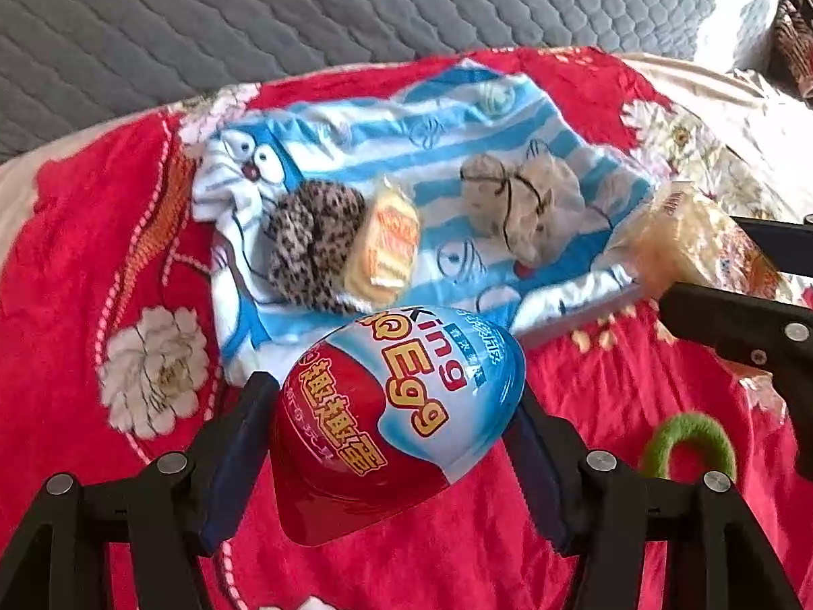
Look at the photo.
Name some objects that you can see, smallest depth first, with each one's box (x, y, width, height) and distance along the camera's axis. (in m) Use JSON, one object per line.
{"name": "green fuzzy hair tie", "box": [639, 412, 98, 71], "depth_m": 0.199}
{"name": "leopard print scrunchie", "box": [267, 180, 99, 134], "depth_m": 0.292}
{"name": "blue striped cloth", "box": [193, 61, 457, 322], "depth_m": 0.365}

